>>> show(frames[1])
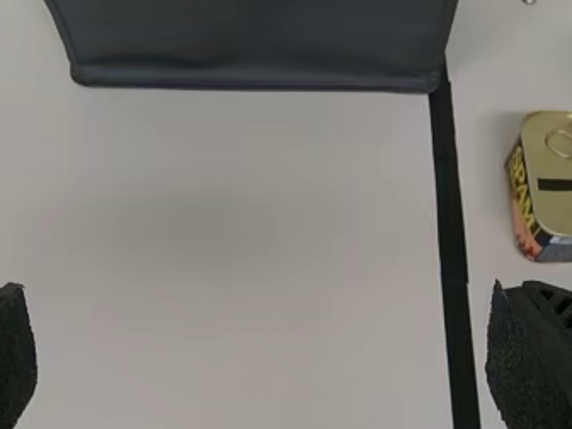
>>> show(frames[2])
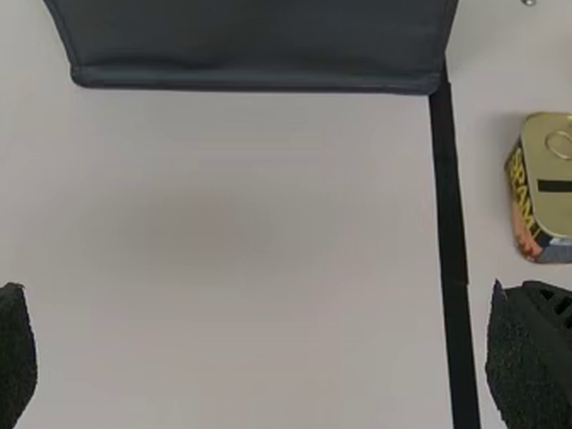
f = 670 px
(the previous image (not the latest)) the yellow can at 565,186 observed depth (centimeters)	45.2
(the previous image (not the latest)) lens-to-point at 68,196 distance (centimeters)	50.7
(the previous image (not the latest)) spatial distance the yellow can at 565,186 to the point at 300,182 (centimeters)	18.9
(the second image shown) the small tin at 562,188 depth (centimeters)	45.2
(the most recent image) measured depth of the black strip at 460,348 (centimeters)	44.6
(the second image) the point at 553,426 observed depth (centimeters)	8.4
